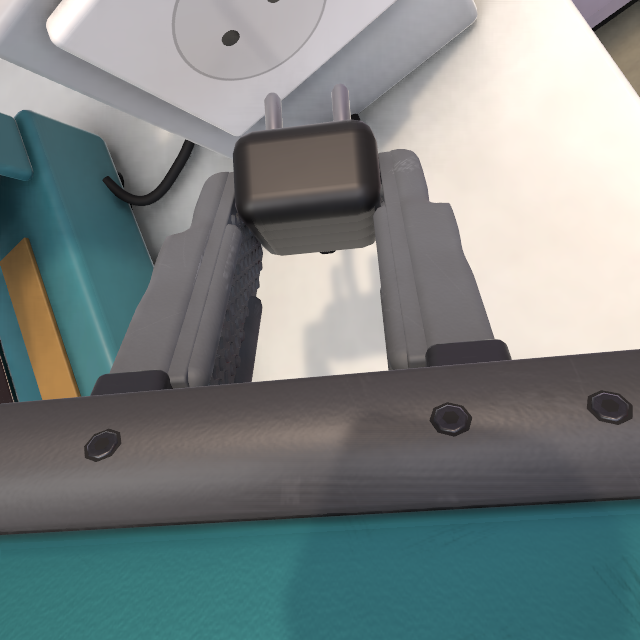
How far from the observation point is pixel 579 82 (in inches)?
8.20

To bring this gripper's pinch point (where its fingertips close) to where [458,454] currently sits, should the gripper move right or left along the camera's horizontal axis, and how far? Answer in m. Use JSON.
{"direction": "right", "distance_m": 0.016}

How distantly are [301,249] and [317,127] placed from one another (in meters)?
0.037

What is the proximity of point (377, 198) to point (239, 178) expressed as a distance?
0.033 meters

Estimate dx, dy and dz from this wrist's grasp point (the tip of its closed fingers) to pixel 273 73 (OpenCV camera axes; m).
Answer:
(-0.016, -0.056, 0.039)

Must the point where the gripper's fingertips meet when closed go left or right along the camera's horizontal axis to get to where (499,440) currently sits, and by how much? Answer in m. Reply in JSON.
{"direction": "right", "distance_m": 0.021}

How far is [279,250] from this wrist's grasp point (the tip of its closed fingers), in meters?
0.016

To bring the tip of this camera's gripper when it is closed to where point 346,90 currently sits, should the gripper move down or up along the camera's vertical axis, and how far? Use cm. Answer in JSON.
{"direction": "up", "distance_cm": 3.1}

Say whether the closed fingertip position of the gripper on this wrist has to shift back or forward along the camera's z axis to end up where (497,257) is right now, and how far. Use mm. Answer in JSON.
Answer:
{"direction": "forward", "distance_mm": 73}

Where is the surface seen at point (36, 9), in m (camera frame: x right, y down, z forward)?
(-0.076, -0.083, 0.142)

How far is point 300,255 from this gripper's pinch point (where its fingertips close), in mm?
120

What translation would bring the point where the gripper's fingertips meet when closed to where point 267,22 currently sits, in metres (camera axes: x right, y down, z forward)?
(-0.015, -0.061, 0.016)

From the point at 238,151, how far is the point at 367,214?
3.5 centimetres

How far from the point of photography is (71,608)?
5.1 cm

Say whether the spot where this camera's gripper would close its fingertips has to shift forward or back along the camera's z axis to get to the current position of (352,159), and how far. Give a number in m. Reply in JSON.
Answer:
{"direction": "back", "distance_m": 0.028}

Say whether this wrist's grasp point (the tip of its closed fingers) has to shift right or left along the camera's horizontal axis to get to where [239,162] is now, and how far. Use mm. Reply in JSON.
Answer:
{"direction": "left", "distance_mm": 18}

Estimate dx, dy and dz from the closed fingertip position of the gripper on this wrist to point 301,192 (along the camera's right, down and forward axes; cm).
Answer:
(-0.3, 0.3, -2.7)

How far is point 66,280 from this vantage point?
26.6 centimetres

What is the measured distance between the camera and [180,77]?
0.565 feet

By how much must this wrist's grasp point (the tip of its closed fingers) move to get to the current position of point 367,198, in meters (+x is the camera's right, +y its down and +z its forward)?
(0.012, 0.004, -0.027)
